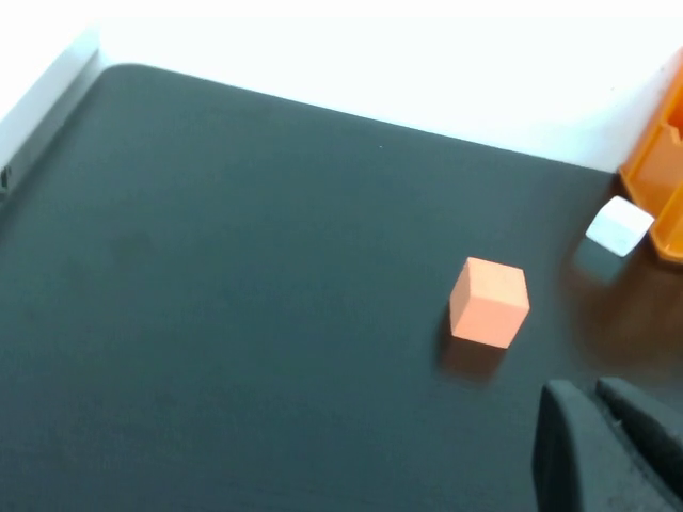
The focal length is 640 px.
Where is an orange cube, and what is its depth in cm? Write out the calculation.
Location: (490, 302)
Edge pixels: (479, 343), (499, 263)
Apparent size = sqrt((499 - 479)^2 + (343 - 263)^2) = 82 px
True size ≈ 5.2 cm
Depth = focal length * true size / apparent size = 640 * 5.2 / 82 = 40.6 cm
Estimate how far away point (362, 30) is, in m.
0.563
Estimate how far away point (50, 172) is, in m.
0.442
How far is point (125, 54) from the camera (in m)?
0.588
